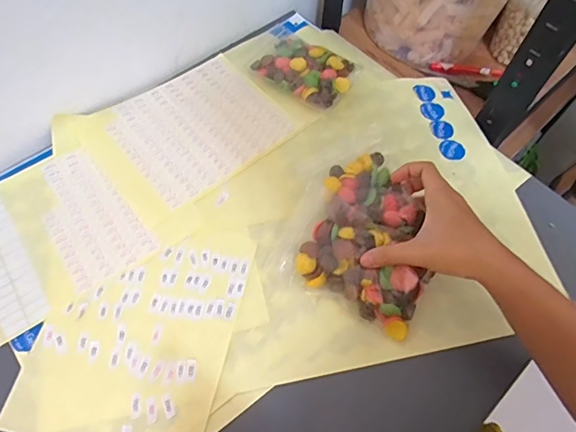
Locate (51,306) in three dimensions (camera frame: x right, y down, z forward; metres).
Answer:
(-0.216, 0.083, 0.391)

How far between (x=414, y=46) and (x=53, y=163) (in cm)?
48.7

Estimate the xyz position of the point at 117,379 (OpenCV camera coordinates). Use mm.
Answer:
(-145, 138, 363)

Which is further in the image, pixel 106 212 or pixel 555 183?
pixel 555 183

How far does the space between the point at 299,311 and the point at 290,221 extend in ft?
0.301

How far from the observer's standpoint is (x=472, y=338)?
382 mm

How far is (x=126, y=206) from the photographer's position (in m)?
0.443

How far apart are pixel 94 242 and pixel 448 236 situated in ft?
1.078

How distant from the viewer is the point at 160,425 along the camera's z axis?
347mm

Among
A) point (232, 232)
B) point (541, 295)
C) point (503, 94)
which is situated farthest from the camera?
point (503, 94)

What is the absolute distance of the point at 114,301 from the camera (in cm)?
39.4

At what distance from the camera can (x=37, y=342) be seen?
37.9cm

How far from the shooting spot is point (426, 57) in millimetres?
626

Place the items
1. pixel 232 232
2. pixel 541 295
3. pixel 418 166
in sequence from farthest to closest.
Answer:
pixel 232 232, pixel 418 166, pixel 541 295

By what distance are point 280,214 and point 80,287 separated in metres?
0.201

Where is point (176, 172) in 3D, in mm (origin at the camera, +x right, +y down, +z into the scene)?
(-120, -47, 464)

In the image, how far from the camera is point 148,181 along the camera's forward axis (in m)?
0.458

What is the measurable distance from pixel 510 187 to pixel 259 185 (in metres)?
0.275

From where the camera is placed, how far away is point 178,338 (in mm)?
380

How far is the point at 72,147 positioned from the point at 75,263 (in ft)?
0.460

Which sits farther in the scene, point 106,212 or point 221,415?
point 106,212

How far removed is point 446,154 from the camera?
0.489 meters
